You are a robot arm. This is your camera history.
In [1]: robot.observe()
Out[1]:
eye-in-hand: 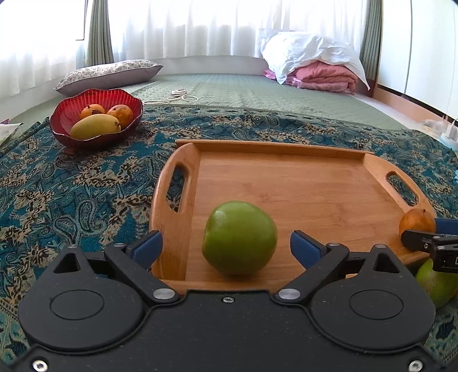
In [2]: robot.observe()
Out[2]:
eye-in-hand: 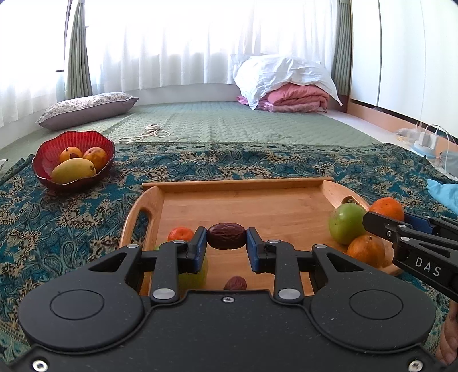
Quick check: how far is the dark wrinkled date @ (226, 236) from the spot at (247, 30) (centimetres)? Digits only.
174.3
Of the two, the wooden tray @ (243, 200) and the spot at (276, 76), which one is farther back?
spot at (276, 76)
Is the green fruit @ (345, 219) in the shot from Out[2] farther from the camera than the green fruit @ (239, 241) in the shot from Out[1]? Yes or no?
yes
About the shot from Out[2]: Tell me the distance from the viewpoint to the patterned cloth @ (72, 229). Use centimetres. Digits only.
27.5
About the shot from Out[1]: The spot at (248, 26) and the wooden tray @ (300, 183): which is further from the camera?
spot at (248, 26)
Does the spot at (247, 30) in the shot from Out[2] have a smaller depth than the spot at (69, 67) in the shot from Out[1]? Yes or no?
no
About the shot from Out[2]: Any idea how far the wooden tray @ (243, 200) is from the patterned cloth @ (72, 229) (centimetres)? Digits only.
30.0
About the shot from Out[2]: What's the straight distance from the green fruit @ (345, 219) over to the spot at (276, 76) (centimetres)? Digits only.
127.8
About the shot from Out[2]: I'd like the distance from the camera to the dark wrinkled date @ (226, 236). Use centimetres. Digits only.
14.0
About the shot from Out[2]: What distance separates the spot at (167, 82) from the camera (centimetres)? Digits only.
150.7
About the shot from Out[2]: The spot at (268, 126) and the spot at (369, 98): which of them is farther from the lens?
spot at (369, 98)
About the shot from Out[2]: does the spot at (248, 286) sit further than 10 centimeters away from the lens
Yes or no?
yes
